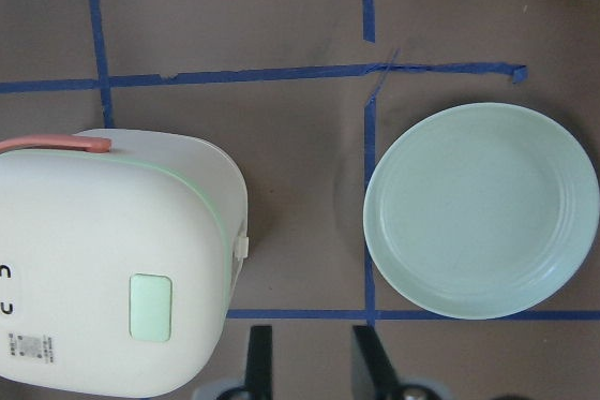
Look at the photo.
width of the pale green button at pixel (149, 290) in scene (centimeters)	2.5
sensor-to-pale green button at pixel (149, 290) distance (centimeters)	30.3
